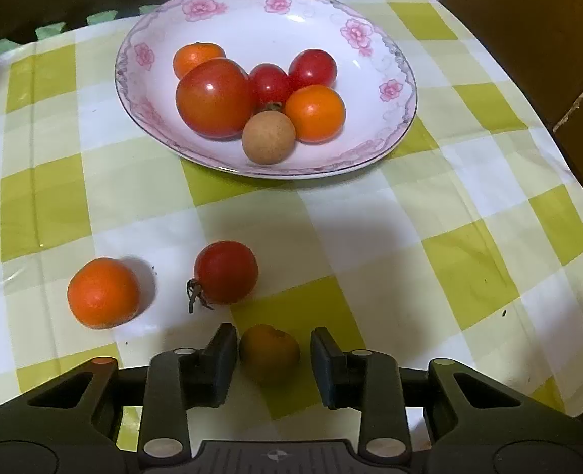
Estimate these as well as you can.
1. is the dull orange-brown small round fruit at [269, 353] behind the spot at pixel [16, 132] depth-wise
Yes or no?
No
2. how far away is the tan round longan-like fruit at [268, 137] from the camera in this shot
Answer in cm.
The tan round longan-like fruit at [268, 137] sits 18.3 centimeters from the camera.
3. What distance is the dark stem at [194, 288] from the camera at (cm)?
From the look of it, the dark stem at [194, 288] is 15.9 centimeters from the camera.
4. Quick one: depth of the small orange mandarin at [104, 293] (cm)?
From the look of it, the small orange mandarin at [104, 293] is 13.9 centimeters from the camera.
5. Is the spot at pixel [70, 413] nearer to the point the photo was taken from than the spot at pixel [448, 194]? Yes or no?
Yes
